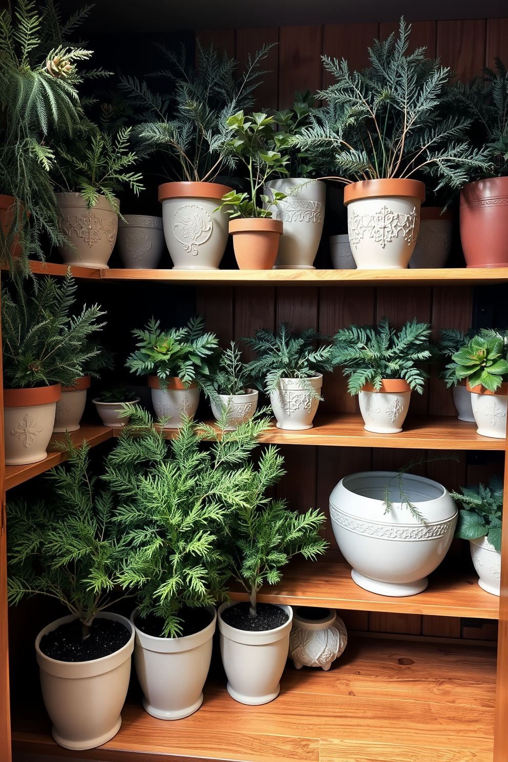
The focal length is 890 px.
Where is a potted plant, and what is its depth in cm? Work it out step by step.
Location: (85, 588)
Edge pixels: (67, 435), (90, 748)
Apparent size = sqrt((90 - 67)**2 + (748 - 435)**2) = 314 px
Actual size ~ 58.7 cm
Distance = focal length * actual size / apparent size = 890 * 58.7 / 314 = 166.4 cm
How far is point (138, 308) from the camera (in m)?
2.007
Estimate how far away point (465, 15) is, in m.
1.843
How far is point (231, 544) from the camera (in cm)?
182.5
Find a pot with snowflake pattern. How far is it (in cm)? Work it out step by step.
Location: (384, 406)
Edge pixels: (369, 430), (402, 379)
Apparent size = sqrt((402 - 369)**2 + (430 - 379)**2) = 61 px
Actual size ~ 12.3 cm
Distance = focal length * actual size / apparent size = 890 * 12.3 / 61 = 179.5 cm
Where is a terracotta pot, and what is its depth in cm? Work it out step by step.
Location: (383, 221)
Edge pixels: (376, 269), (389, 180)
Apparent size = sqrt((389 - 376)**2 + (269 - 180)**2) = 90 px
Actual size ~ 17.1 cm
Distance = focal length * actual size / apparent size = 890 * 17.1 / 90 = 169.1 cm
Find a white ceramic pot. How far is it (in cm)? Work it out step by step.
Location: (85, 691)
Edge pixels: (76, 749), (99, 613)
Apparent size = sqrt((99 - 76)**2 + (749 - 613)**2) = 138 px
Actual size ~ 25.5 cm
Distance = focal length * actual size / apparent size = 890 * 25.5 / 138 = 164.5 cm
